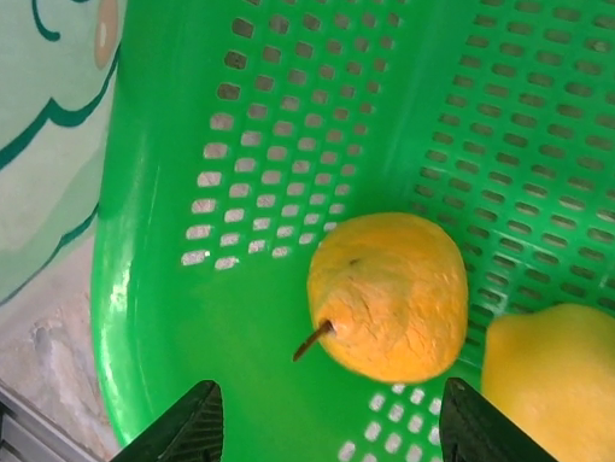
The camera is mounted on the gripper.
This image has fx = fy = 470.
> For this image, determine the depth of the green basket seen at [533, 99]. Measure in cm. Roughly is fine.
Its depth is about 15 cm.
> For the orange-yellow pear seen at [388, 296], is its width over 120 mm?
No
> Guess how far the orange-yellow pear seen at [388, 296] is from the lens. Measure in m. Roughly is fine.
Around 0.13 m.
